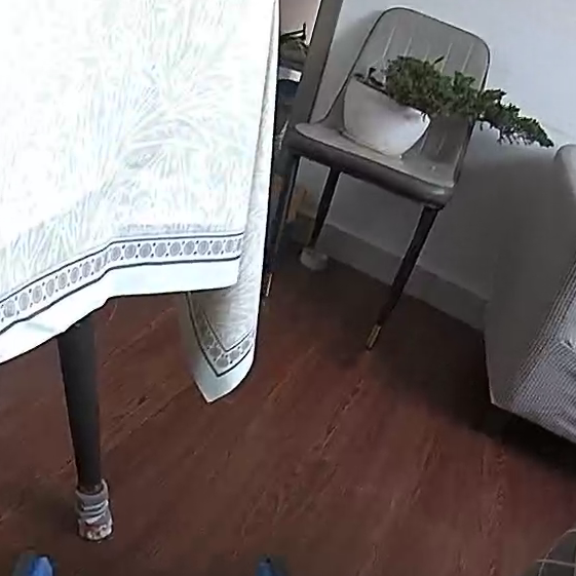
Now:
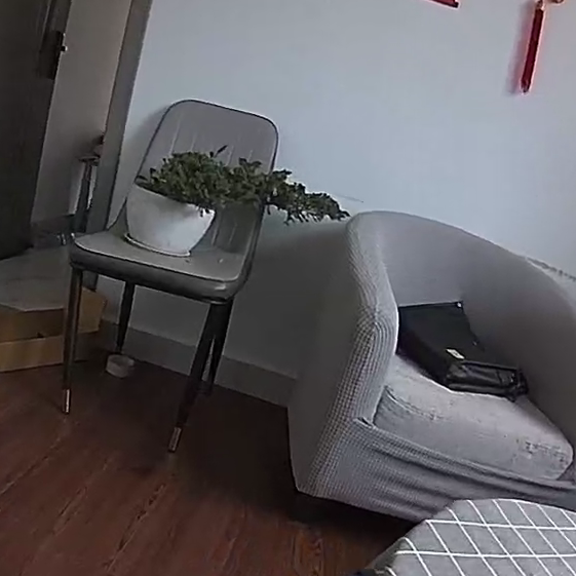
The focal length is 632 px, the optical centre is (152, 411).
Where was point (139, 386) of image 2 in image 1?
[331, 282]
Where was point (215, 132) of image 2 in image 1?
[429, 43]
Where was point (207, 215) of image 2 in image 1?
[424, 122]
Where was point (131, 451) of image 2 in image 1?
[331, 343]
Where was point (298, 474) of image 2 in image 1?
[494, 388]
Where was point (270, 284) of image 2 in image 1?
[472, 200]
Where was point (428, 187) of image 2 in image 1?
out of view
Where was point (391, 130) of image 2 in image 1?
out of view
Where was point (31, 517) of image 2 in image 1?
[241, 394]
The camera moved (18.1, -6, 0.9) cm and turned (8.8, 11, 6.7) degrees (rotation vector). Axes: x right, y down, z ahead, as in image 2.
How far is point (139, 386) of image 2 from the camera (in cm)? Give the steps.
Match in image 1: (331, 282)
Lens distortion: too large to triangulate
Estimated depth ≈ 184.6 cm
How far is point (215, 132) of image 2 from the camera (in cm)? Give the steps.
Match in image 1: (429, 43)
Lens distortion: too large to triangulate
Estimated depth ≈ 162.6 cm
